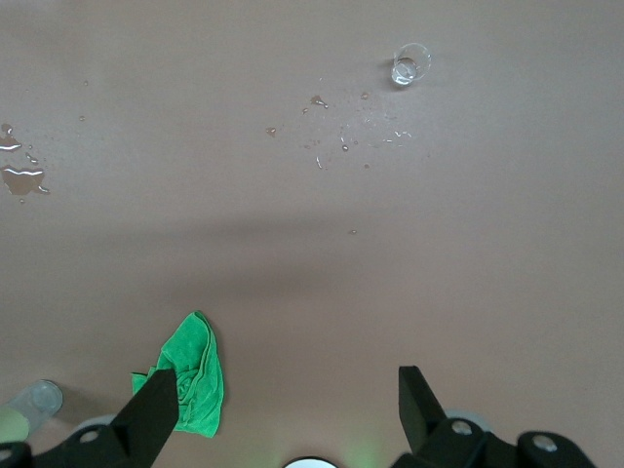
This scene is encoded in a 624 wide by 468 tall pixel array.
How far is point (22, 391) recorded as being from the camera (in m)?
0.71

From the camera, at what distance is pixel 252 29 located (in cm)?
58.3

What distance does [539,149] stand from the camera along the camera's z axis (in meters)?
0.59

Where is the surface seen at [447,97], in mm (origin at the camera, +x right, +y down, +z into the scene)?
(207, -216, 584)

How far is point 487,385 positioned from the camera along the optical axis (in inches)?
26.57

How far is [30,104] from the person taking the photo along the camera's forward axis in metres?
0.62

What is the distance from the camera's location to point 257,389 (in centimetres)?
70.0

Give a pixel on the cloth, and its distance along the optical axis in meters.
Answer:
(195,376), 0.663 meters

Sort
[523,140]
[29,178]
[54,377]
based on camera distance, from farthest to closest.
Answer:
[54,377] > [29,178] > [523,140]

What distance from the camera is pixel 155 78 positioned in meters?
0.60

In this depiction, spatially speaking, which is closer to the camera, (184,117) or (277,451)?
(184,117)

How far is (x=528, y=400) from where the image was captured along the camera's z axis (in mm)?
676

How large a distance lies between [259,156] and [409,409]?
53.6 centimetres

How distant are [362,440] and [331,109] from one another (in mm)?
602

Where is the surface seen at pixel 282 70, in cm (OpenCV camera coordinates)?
(-5.0, -26.0, 59.2)

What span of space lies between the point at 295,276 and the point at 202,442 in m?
0.39

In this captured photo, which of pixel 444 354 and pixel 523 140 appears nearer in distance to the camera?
pixel 523 140

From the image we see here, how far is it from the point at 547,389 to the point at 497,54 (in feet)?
1.90
